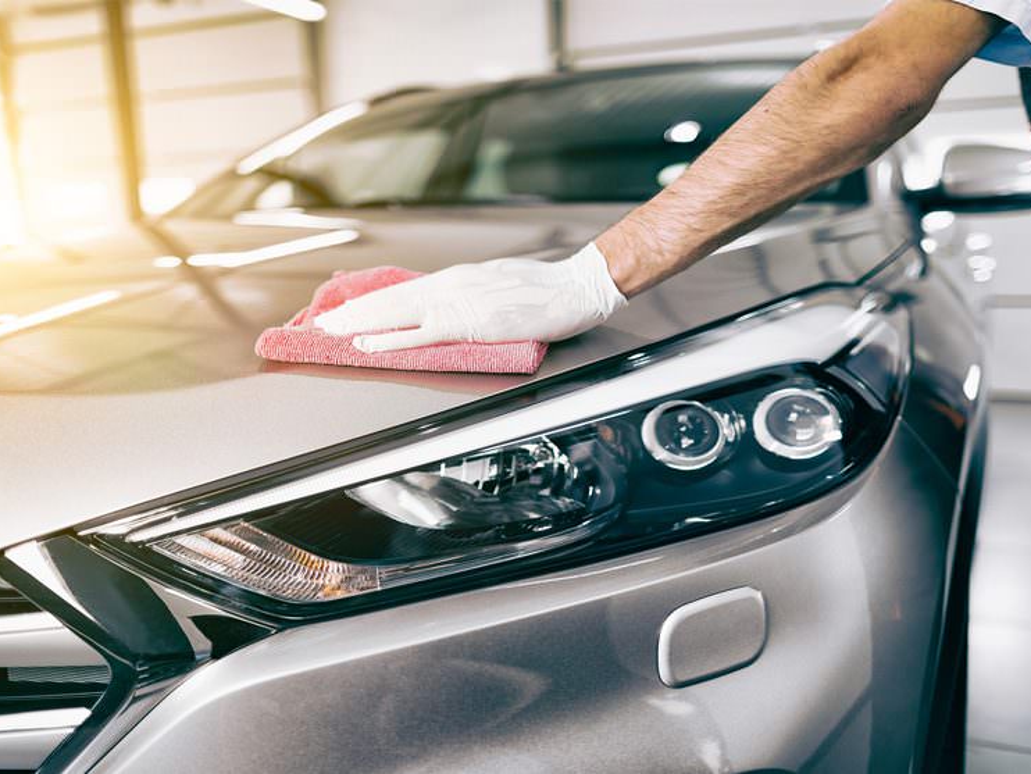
1. depth of the folded cloth located at <406, 360>
(in cm)
80.8
2. how far away is the headlight lens located at <553, 470> from the white latex glove located at <484, 305>
(in cm)
15.6
3. Distance from point <702, 496> to the folded cloth located at <406, 360>? (in cm)
21.9
4. Is point <196, 432> in excess of 30 centimetres from the lens? (Y/N)
Y
5. Which is closer to the camera if you compare the white latex glove and point <25, 467>?
point <25, 467>
6. Taking depth into account, what's the distance between the projector headlight lens located at <688, 434> and the chrome trim strip located at <566, 412>? (in cm)
8.7
7. what depth is the projector headlight lens located at <688, 434> at
(in cm)
78.2
8. Work out how far the chrome trim strip located at <566, 412> is from the camera's viewpoint. (in cm)
75.8
